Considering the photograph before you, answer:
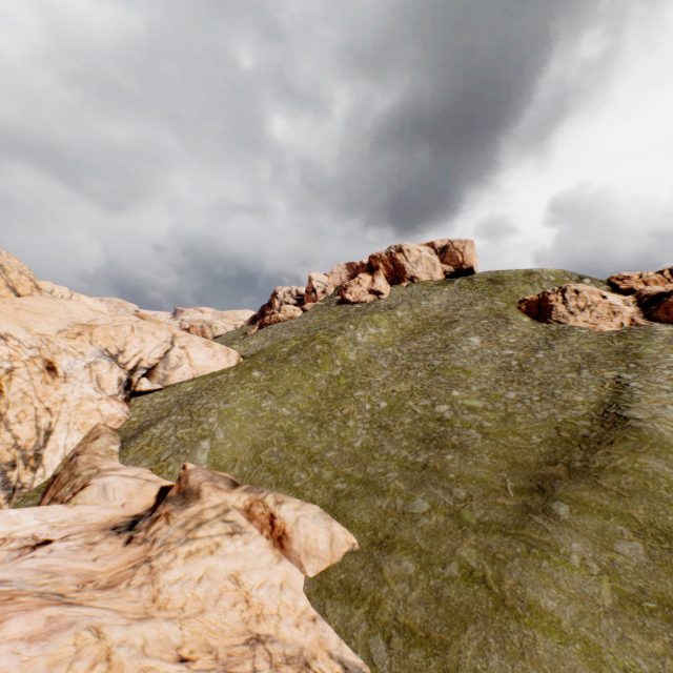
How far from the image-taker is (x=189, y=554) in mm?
13930

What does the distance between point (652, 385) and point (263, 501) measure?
97.5ft

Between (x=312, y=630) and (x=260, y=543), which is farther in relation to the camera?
(x=260, y=543)

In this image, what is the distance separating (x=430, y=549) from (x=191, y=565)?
33.2 feet

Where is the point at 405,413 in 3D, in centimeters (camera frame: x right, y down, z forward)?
(625, 701, 3052)

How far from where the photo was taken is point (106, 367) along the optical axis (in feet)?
113

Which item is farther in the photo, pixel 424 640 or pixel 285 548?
pixel 285 548

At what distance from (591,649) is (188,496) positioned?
17.6 m

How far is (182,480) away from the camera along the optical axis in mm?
19031

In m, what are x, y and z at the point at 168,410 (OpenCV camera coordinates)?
(-15.70, 6.94, 31.50)

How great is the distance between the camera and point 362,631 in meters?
11.9

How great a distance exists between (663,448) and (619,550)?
799 centimetres

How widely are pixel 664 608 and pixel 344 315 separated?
63.6 metres

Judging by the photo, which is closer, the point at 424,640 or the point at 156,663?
the point at 156,663

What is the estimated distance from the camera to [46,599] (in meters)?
9.12

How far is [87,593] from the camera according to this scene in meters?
10.5

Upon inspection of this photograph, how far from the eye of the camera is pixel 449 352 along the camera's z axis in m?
41.7

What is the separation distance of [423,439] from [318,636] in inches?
639

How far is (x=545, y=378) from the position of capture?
3212cm

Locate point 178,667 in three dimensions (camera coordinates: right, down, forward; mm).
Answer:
(-3682, 7694, 7828)

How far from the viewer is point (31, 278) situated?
4575 cm

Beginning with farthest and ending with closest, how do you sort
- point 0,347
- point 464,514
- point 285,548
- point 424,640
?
point 0,347, point 464,514, point 285,548, point 424,640

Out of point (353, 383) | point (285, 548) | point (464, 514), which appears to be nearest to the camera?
point (285, 548)
